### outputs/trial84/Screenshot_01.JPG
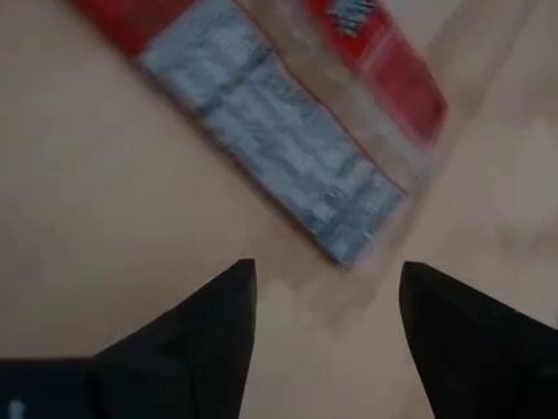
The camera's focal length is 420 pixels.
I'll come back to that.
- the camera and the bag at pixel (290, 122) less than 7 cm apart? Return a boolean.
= false
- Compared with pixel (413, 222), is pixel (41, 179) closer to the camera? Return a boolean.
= true
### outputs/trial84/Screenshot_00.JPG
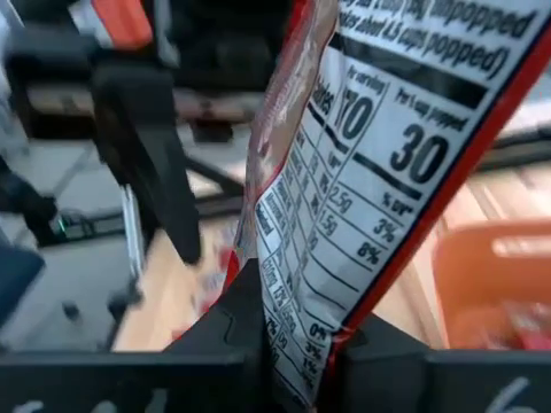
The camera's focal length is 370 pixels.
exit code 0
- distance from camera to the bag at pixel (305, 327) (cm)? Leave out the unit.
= 6.5
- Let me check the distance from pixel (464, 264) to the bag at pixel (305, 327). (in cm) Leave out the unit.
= 38.7
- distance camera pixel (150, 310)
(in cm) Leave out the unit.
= 54.5
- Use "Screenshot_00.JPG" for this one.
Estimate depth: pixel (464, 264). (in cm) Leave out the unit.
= 40.1
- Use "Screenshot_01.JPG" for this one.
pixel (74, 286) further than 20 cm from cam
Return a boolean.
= false
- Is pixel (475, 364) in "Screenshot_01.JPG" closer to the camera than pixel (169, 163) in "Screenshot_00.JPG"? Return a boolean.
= true
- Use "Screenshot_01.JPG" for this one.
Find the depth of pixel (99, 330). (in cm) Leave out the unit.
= 12.9
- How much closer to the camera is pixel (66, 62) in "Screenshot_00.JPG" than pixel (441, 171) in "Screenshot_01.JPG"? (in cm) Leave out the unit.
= 9.5
